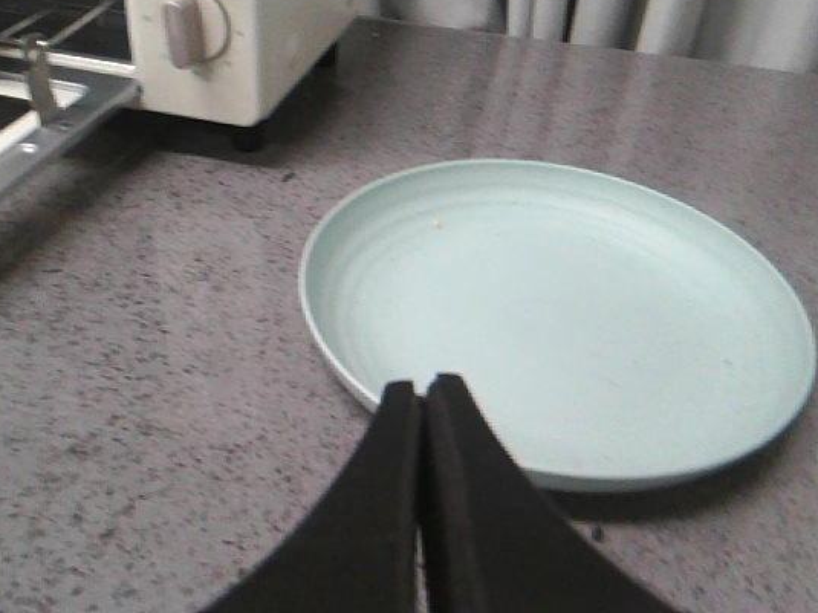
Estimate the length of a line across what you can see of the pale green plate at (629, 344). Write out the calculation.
Physical span ~ 19.2 cm
Edges: (327, 214), (786, 424)
Span in pixels = sqrt((786 - 327)**2 + (424 - 214)**2) = 505 px
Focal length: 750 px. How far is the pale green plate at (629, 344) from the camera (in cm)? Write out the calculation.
Depth = focal length * physical span / span in pixels = 750 * 19.2 / 505 = 28.5 cm
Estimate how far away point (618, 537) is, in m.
0.237
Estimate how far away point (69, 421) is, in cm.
25.4
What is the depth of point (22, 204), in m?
0.359
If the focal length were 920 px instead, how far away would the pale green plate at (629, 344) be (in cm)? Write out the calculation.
Depth = focal length * physical span / span in pixels = 920 * 19.2 / 505 = 35.0 cm
